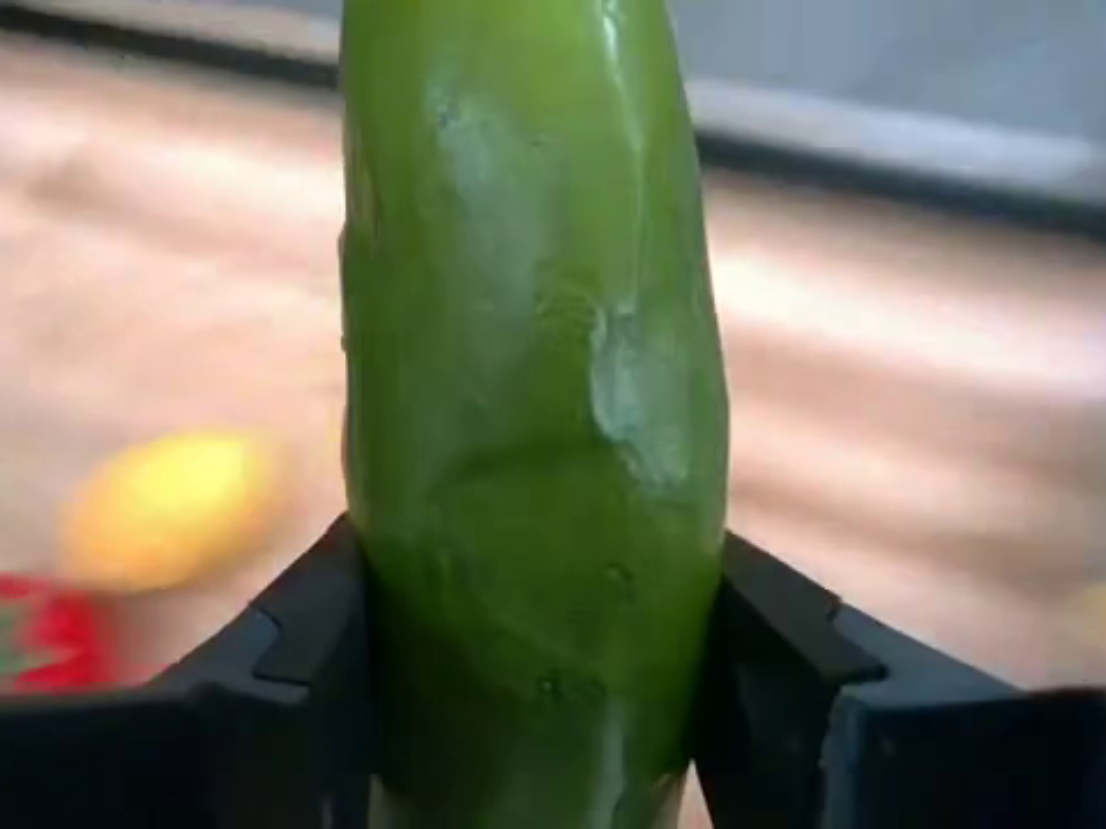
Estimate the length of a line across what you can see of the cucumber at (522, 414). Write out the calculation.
Actual size ≈ 3.9 cm
Opposite edges: (346, 414), (726, 414)
Size in the image = 726 - 346 = 380 px
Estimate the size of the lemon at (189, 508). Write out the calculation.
Actual size ≈ 8.3 cm
Opposite edges: (64, 526), (276, 496)
Size in the image = √((276 - 64)² + (526 - 496)²) = 214 px
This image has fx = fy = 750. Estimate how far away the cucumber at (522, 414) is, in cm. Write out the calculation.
Depth = focal length · actual size / size in the image = 750 · 3.9 / 380 = 7.7 cm
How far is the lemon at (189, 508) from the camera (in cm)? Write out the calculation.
Depth = focal length · actual size / size in the image = 750 · 8.3 / 214 = 29.1 cm
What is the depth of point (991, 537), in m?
0.28
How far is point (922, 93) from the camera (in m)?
0.35
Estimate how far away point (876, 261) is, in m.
0.32
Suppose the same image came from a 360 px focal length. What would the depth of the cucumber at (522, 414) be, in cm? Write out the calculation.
Depth = focal length · actual size / size in the image = 360 · 3.9 / 380 = 3.7 cm
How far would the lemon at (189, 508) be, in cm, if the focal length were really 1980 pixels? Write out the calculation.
Depth = focal length · actual size / size in the image = 1980 · 8.3 / 214 = 76.8 cm
